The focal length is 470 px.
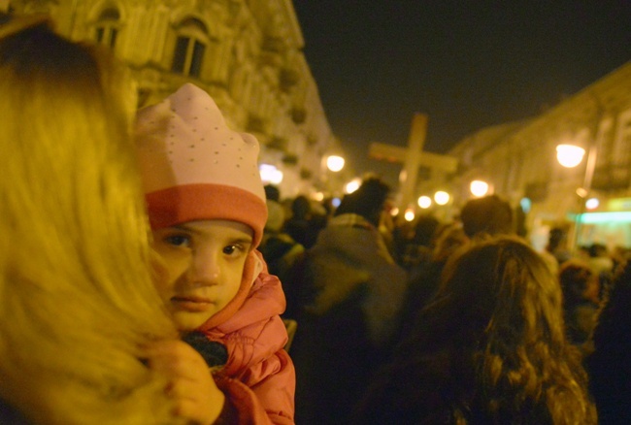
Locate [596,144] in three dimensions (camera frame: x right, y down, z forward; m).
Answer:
(16.28, -3.97, 27.48)

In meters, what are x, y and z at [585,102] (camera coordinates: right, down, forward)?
(16.73, -6.82, 29.36)

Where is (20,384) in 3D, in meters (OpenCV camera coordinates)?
(-0.37, 0.22, 0.60)

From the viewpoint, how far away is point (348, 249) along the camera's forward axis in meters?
3.12

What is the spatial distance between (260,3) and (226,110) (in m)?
6.85

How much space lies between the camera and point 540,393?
1.70m

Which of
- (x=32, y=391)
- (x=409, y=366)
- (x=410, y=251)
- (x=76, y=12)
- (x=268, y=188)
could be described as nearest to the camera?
(x=32, y=391)

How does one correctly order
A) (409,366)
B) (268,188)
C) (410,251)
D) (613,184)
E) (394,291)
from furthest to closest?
(613,184) > (410,251) > (268,188) > (394,291) > (409,366)

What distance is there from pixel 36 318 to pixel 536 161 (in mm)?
43400

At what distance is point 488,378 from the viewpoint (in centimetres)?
171

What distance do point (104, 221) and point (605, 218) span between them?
2727 centimetres

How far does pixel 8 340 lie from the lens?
59 cm

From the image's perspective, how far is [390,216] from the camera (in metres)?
8.37

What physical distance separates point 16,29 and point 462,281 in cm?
174

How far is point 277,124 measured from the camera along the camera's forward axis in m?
32.0

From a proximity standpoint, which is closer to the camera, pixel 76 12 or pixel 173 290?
pixel 173 290

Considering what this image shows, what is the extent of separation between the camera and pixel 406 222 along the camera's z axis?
31.3ft

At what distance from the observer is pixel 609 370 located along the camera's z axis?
2.29 metres

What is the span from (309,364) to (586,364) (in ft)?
4.98

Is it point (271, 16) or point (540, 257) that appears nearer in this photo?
point (540, 257)

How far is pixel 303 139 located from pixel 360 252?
41671mm

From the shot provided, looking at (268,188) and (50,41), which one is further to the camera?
(268,188)

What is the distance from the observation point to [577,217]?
11219 millimetres
